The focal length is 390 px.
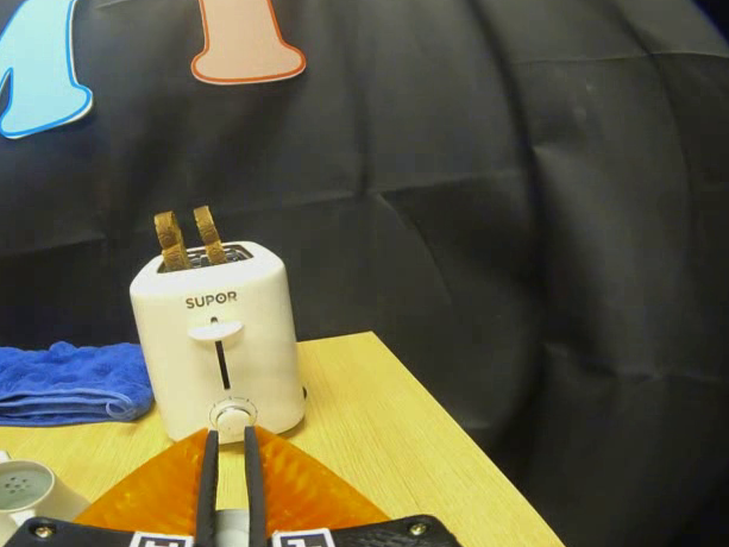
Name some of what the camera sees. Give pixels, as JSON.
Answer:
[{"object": "lid", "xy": [231, 544]}]

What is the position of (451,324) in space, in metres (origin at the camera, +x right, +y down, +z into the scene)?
(0.124, 0.077, 0.517)

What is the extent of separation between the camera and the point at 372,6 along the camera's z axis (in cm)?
46.5

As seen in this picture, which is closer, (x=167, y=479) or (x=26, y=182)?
(x=167, y=479)

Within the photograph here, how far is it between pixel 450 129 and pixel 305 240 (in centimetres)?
26.0

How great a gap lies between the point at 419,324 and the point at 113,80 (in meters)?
0.558

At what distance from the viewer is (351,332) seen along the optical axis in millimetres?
538

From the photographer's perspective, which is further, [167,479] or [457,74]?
[457,74]

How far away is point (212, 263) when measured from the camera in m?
0.317

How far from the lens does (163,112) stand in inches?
15.48

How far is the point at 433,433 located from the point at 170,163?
0.445 m

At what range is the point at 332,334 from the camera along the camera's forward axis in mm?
531

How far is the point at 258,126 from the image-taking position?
448 mm

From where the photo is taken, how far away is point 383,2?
461 millimetres

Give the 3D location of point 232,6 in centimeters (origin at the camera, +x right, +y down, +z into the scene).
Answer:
(-14.4, -43.9, 40.0)

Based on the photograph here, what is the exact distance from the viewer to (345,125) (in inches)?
19.38

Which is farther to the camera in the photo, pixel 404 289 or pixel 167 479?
pixel 404 289

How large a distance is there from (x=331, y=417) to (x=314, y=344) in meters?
0.192
